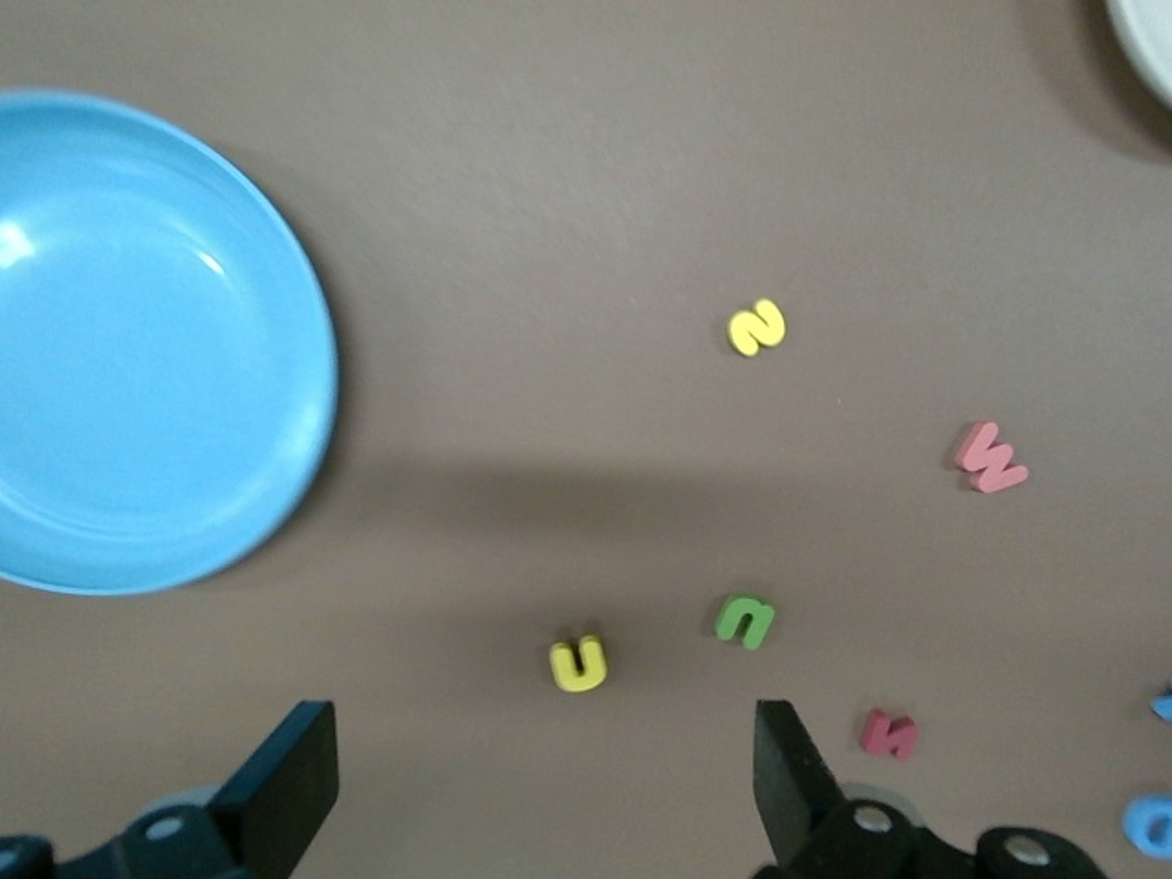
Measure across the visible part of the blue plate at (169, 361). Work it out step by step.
Actual size: about 18.4 cm
Edges: (168, 125), (168, 585)
Apparent size = 585 - 125 = 460 px
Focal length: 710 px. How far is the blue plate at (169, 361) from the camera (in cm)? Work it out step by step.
Depth = focal length * actual size / apparent size = 710 * 18.4 / 460 = 28.4 cm
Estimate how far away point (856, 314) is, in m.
0.33
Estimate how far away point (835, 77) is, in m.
0.31
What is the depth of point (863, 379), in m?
0.33
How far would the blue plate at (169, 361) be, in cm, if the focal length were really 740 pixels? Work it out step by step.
Depth = focal length * actual size / apparent size = 740 * 18.4 / 460 = 29.6 cm
